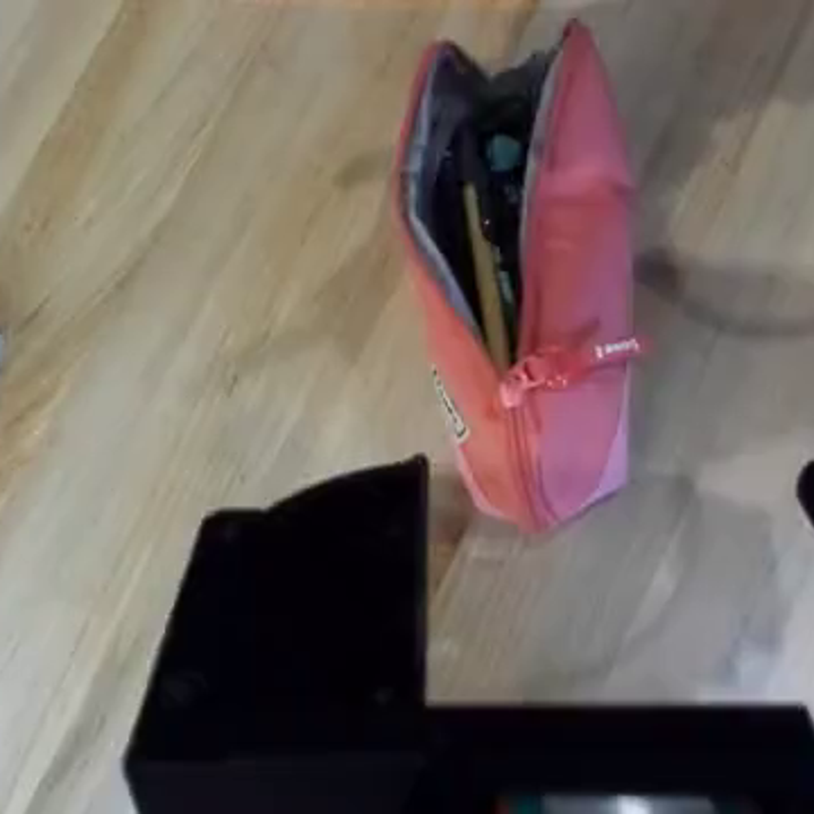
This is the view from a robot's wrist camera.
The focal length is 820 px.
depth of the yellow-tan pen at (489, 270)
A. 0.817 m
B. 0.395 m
B
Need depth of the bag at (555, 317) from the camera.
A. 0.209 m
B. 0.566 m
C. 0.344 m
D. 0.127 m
C
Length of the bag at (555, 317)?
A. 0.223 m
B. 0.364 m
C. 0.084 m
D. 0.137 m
A
